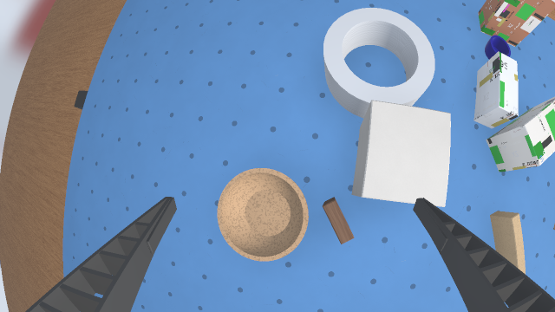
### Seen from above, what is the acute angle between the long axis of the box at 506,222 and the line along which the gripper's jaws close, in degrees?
approximately 72 deg

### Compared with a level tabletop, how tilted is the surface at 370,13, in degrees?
approximately 0 deg

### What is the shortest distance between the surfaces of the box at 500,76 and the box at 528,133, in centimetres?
approximately 0.7 cm

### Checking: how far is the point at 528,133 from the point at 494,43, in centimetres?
approximately 15.7 cm

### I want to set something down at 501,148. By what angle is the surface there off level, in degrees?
approximately 90 deg

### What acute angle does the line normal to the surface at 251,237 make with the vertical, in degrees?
approximately 43 deg

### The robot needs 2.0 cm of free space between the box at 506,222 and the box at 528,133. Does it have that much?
yes

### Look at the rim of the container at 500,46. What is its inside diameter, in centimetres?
approximately 2.8 cm

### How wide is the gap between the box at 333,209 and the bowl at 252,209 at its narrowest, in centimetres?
approximately 1.5 cm

